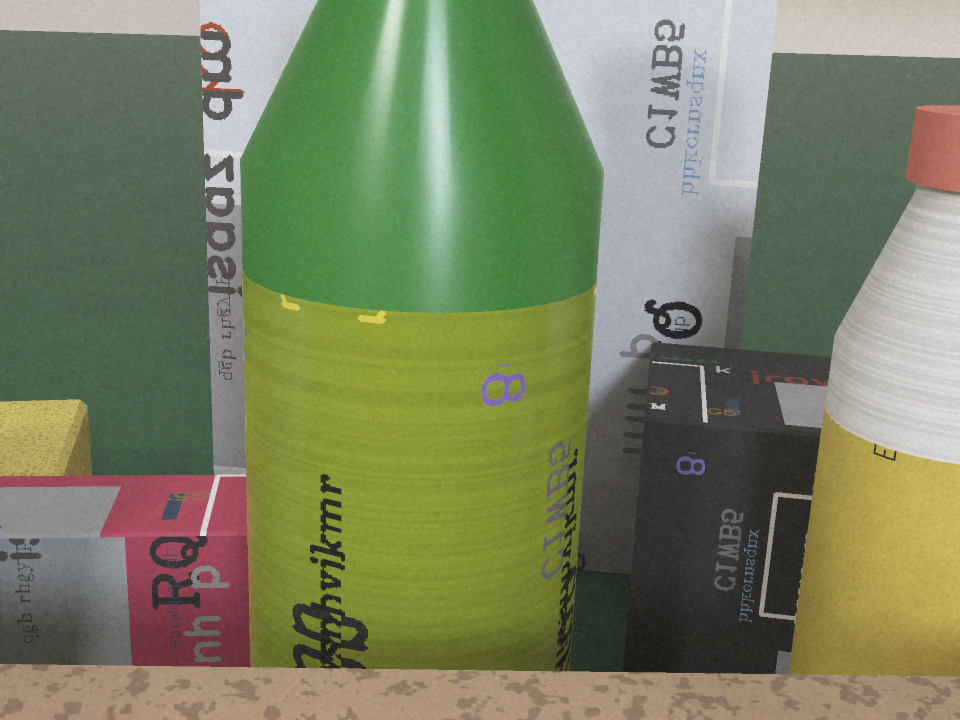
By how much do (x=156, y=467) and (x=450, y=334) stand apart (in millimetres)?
258

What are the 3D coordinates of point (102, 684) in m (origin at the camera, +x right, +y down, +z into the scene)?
(-0.050, 0.043, 0.153)

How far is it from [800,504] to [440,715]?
0.14 meters

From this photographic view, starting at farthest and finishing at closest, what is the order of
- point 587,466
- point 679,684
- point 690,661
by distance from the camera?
point 587,466 > point 690,661 > point 679,684

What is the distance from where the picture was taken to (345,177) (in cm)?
17.8

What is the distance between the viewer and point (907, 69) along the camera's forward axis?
13.040 ft

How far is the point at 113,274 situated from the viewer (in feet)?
2.25

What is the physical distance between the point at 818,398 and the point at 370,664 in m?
0.14

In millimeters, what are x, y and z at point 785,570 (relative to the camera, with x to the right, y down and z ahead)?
(71, 49, 269)

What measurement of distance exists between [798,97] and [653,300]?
2233 mm

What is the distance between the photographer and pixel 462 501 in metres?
0.19

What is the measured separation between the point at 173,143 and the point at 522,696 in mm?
1214

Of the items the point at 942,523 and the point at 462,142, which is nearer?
the point at 462,142

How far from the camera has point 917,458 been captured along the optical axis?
20.9 centimetres

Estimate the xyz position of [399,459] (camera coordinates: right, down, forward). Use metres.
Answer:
(-0.013, 0.016, 0.190)

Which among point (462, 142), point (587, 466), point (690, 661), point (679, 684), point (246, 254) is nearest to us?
point (679, 684)

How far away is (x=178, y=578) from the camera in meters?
0.27

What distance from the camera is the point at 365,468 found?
19.1cm

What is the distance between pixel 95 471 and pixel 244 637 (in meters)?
0.16

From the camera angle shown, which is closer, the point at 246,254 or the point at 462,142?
the point at 462,142

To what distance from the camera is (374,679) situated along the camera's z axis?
0.513ft

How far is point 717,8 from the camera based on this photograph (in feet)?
0.98
